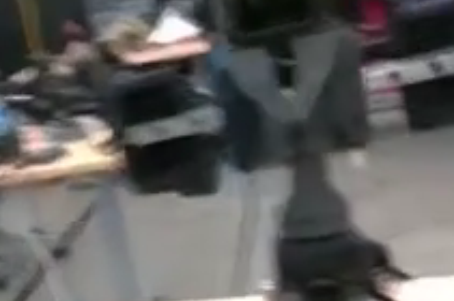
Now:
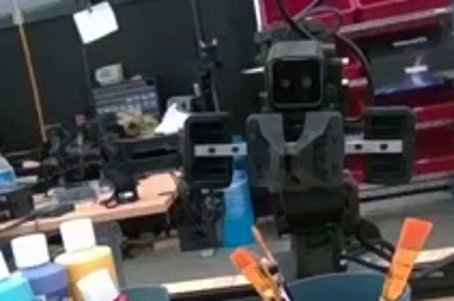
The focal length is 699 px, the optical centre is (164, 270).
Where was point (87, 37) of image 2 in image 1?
out of view
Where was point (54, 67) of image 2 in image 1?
out of view
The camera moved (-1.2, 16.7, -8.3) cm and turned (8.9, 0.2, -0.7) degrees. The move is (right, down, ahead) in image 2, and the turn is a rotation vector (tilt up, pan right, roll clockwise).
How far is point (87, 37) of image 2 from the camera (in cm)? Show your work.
Match in image 1: out of view, so can't triangulate
Depth ≈ 475.8 cm
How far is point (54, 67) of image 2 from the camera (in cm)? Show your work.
Match in image 1: out of view, so can't triangulate
Depth ≈ 482.5 cm
